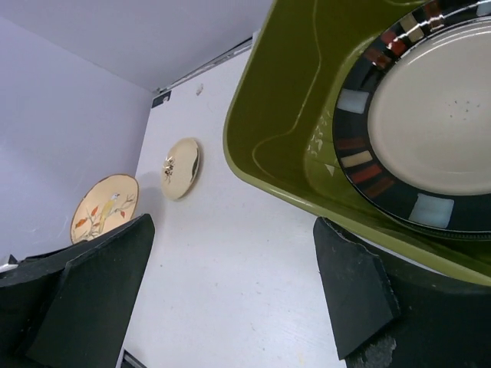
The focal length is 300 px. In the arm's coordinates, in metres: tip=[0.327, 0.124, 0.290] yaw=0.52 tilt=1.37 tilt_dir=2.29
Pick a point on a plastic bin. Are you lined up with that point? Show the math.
Plastic bin: at (278, 147)
Where the gripper would land, going straight down: (412, 274)
Gap right in the picture ≈ -0.108 m
Gap up in the picture ≈ 0.167 m
Picture right, in the arm's axes = (cos(yaw), sin(yaw)) = (cos(0.52), sin(0.52)) = (0.868, 0.497)
Picture up, in the arm's axes = (-sin(yaw), cos(yaw)) = (-0.497, 0.868)
Move = gap right · picture right + gap up · picture up = -0.108 · (0.868, 0.497) + 0.167 · (-0.497, 0.868) = (-0.177, 0.091) m
New position = tip + move = (0.327, 0.124) + (-0.177, 0.091) = (0.150, 0.215) m
Length of the move = √((-0.177)² + 0.091²) = 0.199 m
Lined up (within 0.02 m)? 0.199 ≥ 0.02, so no
